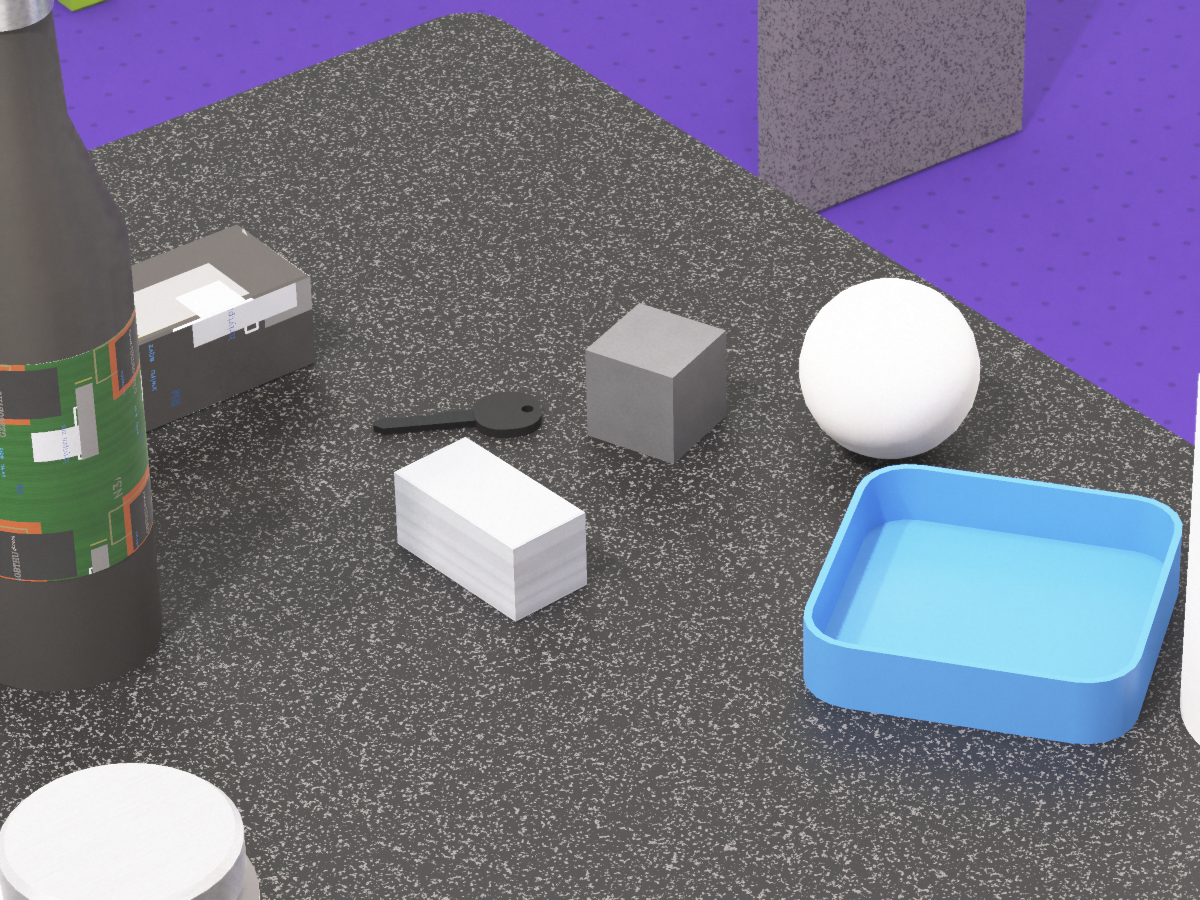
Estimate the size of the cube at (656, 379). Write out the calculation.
True size ≈ 4.5 cm
Endpoints: (634, 450), (677, 315)
Size in pixels = √((677 − 634)² + (450 − 315)²) = 142 px
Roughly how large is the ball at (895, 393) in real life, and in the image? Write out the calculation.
True size ≈ 5.6 cm
Endpoints: (867, 281), (911, 455)
Size in pixels = √((911 − 867)² + (455 − 281)²) = 179 px
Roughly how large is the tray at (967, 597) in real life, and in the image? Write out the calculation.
True size ≈ 10.4 cm
Endpoints: (819, 575), (1166, 628)
Size in pixels = √((1166 − 819)² + (628 − 575)²) = 351 px
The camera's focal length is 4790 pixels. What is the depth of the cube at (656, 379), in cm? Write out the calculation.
Depth = focal length × true size ÷ size in pixels = 4790 × 4.5 ÷ 142 = 151.8 cm
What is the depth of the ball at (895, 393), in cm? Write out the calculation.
Depth = focal length × true size ÷ size in pixels = 4790 × 5.6 ÷ 179 = 149.9 cm
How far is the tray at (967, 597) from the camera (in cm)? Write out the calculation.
Depth = focal length × true size ÷ size in pixels = 4790 × 10.4 ÷ 351 = 141.9 cm
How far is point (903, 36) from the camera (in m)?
2.79
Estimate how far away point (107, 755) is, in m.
1.40
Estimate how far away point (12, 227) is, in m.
1.34
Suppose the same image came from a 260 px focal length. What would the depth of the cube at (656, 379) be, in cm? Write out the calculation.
Depth = focal length × true size ÷ size in pixels = 260 × 4.5 ÷ 142 = 8.2 cm
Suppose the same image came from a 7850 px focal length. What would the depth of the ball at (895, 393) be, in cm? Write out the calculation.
Depth = focal length × true size ÷ size in pixels = 7850 × 5.6 ÷ 179 = 245.6 cm
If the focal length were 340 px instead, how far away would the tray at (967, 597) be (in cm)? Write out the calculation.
Depth = focal length × true size ÷ size in pixels = 340 × 10.4 ÷ 351 = 10.1 cm
